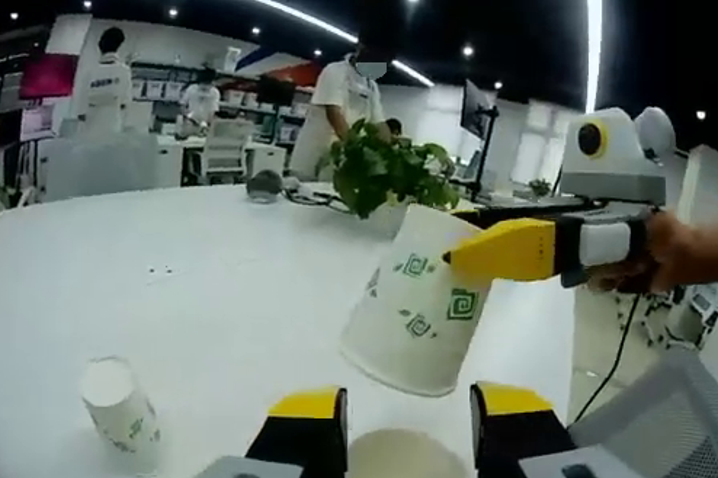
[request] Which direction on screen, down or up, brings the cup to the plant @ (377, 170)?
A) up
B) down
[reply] A) up
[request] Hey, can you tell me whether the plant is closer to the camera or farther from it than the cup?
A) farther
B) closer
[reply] A) farther
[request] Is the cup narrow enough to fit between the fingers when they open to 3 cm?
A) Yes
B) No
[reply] B) No
